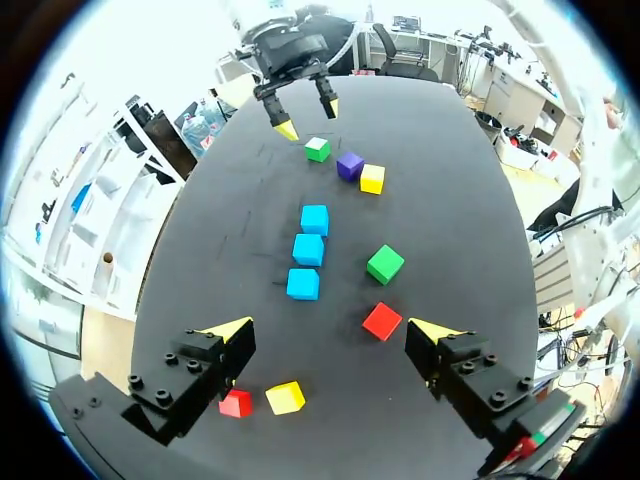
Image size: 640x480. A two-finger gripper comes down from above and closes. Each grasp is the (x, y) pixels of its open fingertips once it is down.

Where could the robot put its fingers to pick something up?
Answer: [[266, 399], [312, 391]]

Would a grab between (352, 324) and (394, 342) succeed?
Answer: Yes

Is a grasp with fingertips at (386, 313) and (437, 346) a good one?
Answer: No

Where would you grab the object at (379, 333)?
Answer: [[362, 309], [397, 336]]

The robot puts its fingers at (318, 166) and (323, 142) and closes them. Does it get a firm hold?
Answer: Yes

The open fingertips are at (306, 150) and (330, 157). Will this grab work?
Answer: Yes

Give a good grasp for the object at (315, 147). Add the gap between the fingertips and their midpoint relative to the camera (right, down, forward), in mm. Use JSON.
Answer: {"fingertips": [[303, 149], [334, 158]], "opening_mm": 67, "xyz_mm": [-20, -160, 347]}

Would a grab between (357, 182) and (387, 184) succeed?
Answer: Yes

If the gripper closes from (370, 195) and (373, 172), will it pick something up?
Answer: Yes

